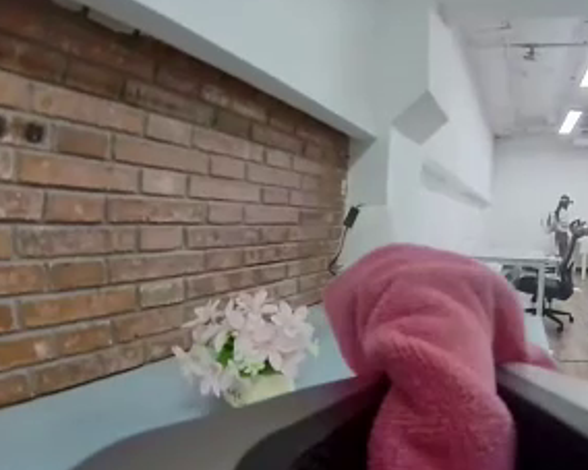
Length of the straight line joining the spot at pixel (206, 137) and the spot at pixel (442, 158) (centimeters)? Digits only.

171.2

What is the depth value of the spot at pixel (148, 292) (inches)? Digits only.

27.1

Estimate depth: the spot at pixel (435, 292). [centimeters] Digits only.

8.6

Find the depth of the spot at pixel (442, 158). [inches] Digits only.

76.4

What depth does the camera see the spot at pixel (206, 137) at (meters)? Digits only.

0.775

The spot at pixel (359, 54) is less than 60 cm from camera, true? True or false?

False

